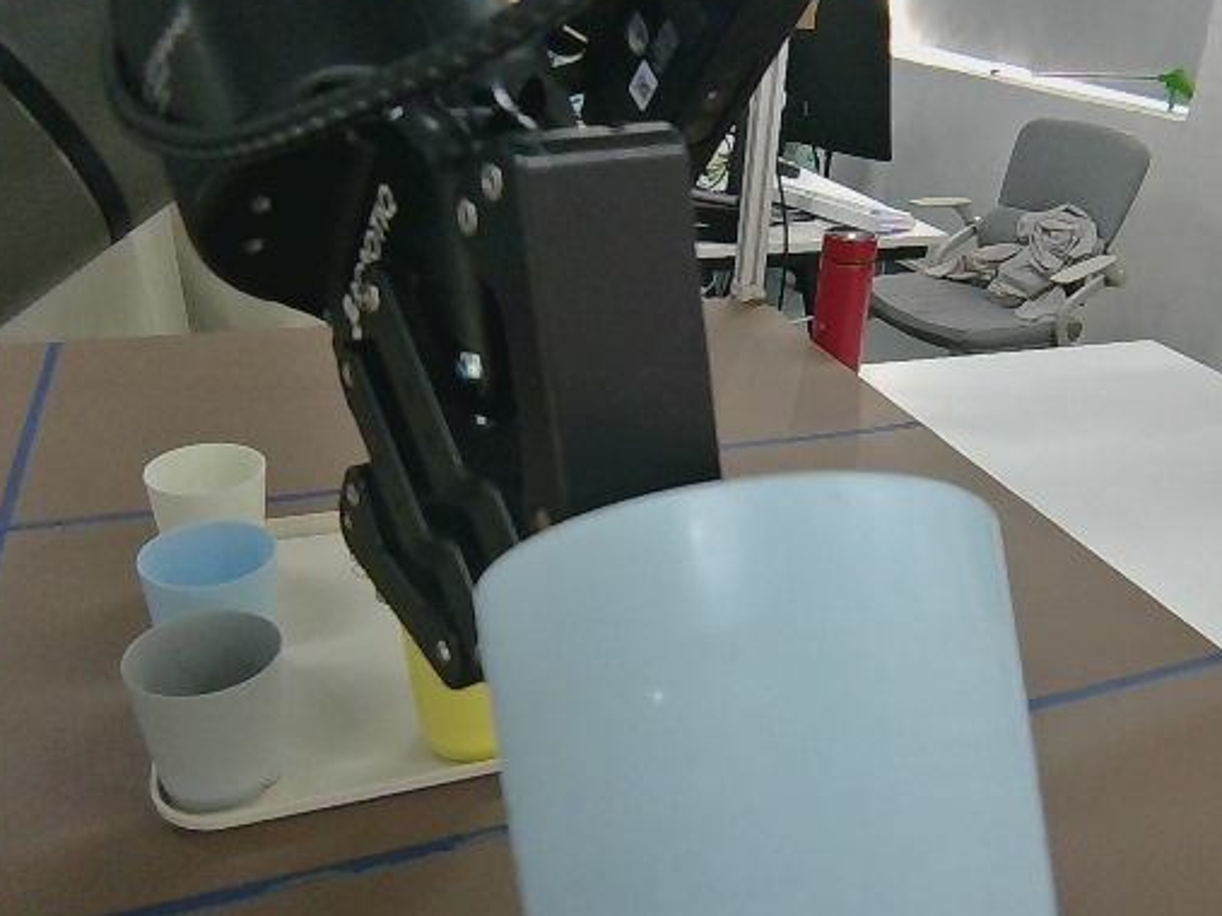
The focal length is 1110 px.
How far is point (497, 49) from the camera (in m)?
0.167
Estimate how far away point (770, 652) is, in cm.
12.4
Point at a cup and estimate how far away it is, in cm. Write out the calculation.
Pixel: (206, 671)
Endpoints: (201, 615), (201, 811)
Size in the image = 811 − 615 = 196 px
Real size ≈ 10.0 cm
Distance from the camera = focal length × real size / size in the image = 1110 × 10.0 / 196 = 56.6 cm
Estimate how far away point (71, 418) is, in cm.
99.7
